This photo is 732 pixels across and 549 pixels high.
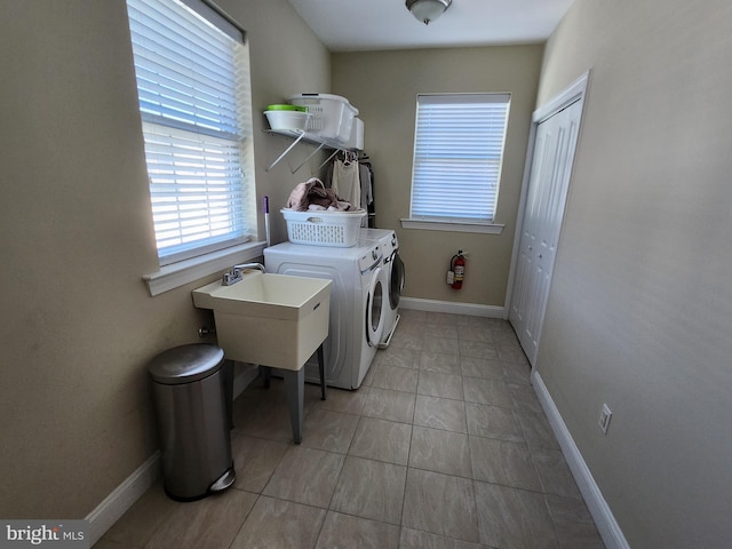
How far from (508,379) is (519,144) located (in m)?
2.16

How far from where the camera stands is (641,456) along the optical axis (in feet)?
3.84

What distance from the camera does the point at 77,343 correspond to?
1121 millimetres

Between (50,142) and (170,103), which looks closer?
(50,142)

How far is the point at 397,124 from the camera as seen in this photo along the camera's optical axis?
3.29 m

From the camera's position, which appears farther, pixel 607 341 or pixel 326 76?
pixel 326 76

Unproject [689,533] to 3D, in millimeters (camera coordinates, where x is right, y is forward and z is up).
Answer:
(925, 936, -742)

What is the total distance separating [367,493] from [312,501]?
0.25m

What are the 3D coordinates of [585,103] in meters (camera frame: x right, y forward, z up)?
(1.25, 1.87, 0.98)

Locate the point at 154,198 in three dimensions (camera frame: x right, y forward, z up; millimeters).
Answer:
(-942, 1459, 340)

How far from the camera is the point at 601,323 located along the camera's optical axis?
152cm

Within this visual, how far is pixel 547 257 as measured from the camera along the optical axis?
7.76ft

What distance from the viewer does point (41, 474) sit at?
1.05m

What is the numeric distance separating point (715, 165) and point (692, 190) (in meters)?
0.10

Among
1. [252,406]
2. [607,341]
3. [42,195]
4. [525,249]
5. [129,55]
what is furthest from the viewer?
[525,249]

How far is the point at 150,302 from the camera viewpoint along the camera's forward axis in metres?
1.40

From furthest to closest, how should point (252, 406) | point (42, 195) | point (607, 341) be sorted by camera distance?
1. point (252, 406)
2. point (607, 341)
3. point (42, 195)

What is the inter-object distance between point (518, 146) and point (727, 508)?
296 centimetres

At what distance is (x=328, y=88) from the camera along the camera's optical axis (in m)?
3.25

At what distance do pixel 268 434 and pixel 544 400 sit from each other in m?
1.71

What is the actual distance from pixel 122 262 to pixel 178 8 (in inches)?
47.3

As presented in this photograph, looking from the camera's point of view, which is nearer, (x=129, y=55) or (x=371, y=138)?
(x=129, y=55)

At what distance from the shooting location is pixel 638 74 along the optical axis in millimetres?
1378
